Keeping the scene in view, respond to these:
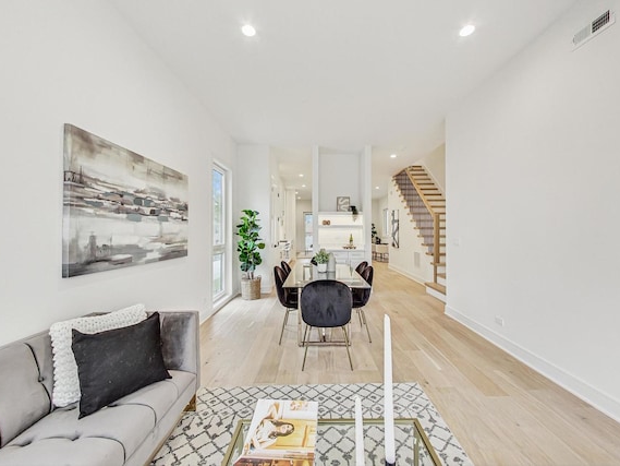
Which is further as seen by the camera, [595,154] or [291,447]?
[595,154]

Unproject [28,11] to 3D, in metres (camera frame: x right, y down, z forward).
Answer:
(-1.57, -1.24, 1.63)

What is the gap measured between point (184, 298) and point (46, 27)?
2683 mm

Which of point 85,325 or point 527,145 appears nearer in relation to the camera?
point 85,325

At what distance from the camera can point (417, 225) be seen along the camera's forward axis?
23.7 ft

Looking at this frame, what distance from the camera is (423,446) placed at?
3.90 ft

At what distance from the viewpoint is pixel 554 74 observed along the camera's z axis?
240 centimetres

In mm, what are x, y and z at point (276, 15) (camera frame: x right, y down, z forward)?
(-279, -1818, 2360)

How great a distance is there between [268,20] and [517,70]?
8.32ft

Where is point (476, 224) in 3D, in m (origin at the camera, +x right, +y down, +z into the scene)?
(2.14, -0.11, 3.51)

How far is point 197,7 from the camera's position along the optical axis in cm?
228

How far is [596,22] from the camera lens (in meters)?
2.03

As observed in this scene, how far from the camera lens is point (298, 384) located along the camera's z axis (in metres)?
2.43

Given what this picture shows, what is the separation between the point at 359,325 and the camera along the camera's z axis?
3912 mm

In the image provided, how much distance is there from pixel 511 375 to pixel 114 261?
11.5ft

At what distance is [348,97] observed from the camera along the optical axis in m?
3.74

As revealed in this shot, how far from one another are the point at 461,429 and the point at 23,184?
9.94ft

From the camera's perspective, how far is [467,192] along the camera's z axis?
3.71 metres

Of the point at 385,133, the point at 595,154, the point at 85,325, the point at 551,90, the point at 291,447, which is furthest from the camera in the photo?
the point at 385,133

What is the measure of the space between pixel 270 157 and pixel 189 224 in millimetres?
2937

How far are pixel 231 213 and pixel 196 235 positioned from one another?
174 centimetres

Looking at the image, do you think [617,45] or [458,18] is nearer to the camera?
[617,45]

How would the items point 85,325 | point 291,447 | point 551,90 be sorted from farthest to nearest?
point 551,90
point 85,325
point 291,447
